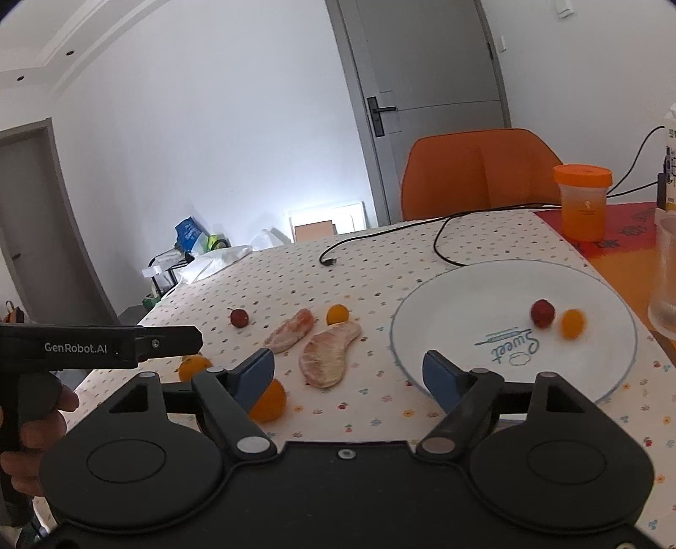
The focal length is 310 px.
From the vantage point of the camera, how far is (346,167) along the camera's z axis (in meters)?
1.746

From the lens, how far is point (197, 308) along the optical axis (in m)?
0.471

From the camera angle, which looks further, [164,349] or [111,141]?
[111,141]

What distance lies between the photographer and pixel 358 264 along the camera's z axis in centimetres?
48.4

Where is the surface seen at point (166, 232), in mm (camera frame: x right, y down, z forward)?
(-1349, -348, 2051)

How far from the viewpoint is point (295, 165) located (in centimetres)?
176.8

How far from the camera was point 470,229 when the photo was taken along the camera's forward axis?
0.507 metres

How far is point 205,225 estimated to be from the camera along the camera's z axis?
1998 mm

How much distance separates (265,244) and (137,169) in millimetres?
1231

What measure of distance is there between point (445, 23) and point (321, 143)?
104.7 centimetres

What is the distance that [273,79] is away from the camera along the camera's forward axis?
5.041ft

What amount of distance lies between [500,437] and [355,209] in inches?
71.74

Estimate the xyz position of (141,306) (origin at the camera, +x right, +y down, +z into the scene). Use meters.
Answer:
(-1.840, 0.250, 2.377)

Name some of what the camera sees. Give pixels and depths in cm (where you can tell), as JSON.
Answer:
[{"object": "orange-lidded cup", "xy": [583, 203], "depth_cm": 35.5}, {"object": "orange chair", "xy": [478, 169], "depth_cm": 75.5}, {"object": "black cable", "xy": [434, 243]}]

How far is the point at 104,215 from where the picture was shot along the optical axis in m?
2.026

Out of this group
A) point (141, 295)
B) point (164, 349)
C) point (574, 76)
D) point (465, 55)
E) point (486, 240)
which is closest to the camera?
point (164, 349)

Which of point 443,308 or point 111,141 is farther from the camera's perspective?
point 111,141

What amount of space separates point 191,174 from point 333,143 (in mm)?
977
